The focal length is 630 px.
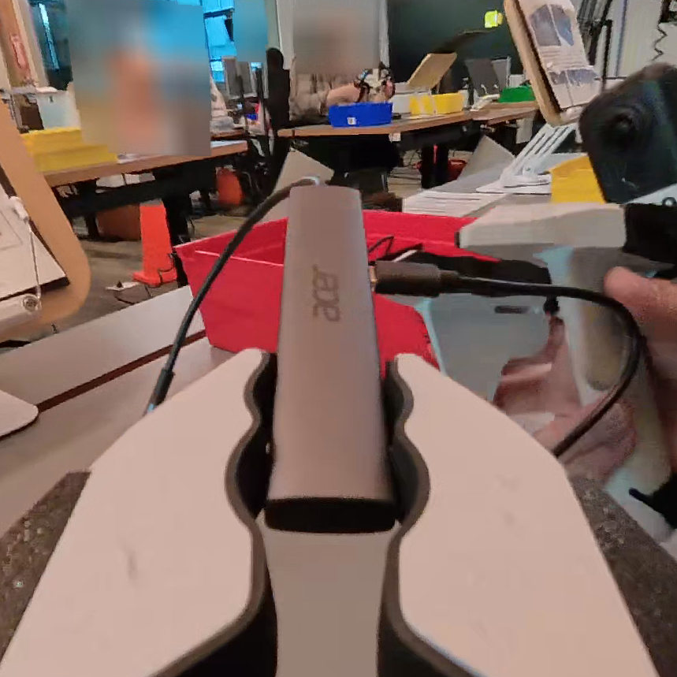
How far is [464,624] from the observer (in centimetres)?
6.8

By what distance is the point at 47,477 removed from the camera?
0.430 m

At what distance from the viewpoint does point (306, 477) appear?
100mm

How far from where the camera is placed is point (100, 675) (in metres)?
0.061

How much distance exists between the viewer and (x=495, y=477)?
9.1cm

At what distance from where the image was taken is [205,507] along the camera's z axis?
0.276ft
